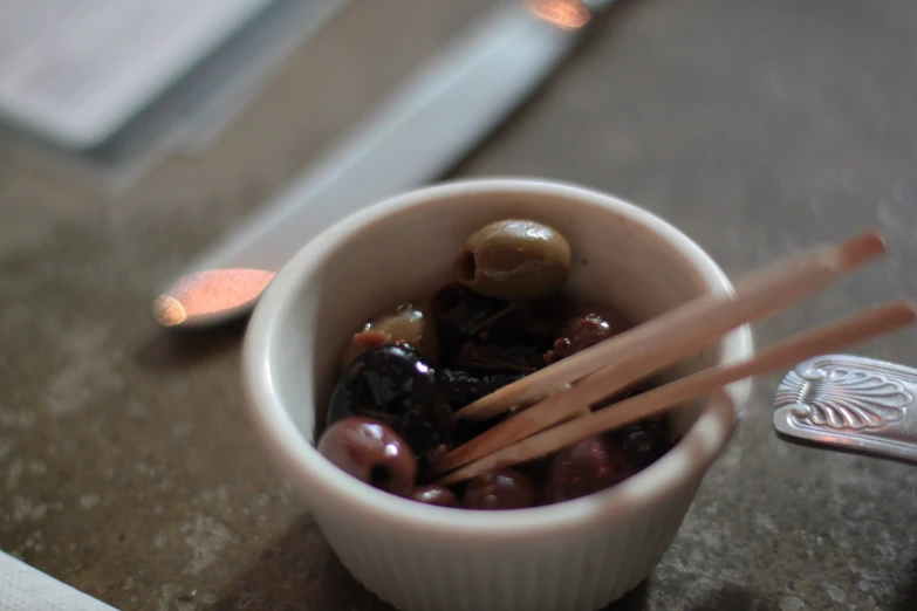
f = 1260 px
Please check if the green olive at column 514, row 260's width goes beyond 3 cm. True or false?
False.
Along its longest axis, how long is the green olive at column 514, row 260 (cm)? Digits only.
1.9
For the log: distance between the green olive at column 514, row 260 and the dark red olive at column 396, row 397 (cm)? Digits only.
3.2
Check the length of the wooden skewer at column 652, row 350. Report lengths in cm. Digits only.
6.9
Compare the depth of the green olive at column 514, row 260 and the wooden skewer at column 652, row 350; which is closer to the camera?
wooden skewer
